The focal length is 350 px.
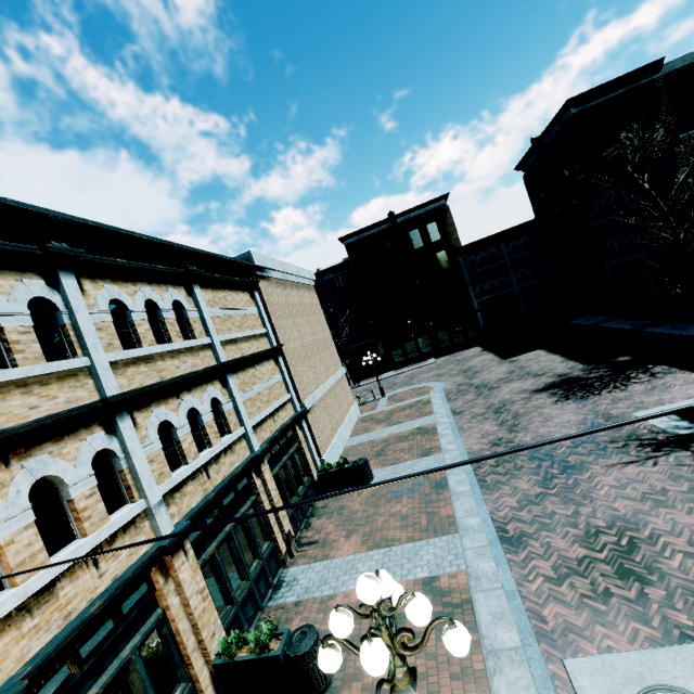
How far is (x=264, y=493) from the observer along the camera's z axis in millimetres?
10273

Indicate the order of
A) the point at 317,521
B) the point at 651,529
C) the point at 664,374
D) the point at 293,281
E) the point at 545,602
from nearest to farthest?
the point at 545,602
the point at 651,529
the point at 317,521
the point at 664,374
the point at 293,281

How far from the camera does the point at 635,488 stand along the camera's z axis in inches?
336

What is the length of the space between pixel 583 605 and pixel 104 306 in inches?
422

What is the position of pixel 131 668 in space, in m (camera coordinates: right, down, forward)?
(-3.44, 5.14, 5.55)

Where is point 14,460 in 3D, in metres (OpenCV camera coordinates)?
(-4.64, 1.58, 4.84)

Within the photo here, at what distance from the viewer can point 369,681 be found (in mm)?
6102

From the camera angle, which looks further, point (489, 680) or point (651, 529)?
point (651, 529)

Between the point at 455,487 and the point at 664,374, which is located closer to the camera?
the point at 455,487

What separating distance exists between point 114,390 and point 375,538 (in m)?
7.81

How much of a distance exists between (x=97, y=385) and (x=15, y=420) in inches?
54.8

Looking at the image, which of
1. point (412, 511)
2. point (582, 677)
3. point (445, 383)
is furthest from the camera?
point (445, 383)

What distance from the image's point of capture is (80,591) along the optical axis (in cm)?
508

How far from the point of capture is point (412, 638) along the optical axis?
3201 mm

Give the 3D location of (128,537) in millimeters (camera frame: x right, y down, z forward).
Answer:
(-3783, 3295, 6008)

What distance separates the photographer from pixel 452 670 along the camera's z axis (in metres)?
5.80

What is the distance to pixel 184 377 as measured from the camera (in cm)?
839

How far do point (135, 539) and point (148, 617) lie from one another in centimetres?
138

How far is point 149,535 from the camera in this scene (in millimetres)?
6383

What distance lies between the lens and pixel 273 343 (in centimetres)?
1408

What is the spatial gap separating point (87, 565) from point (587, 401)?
16.4 meters

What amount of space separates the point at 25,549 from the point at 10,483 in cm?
90

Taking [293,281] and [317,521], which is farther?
[293,281]
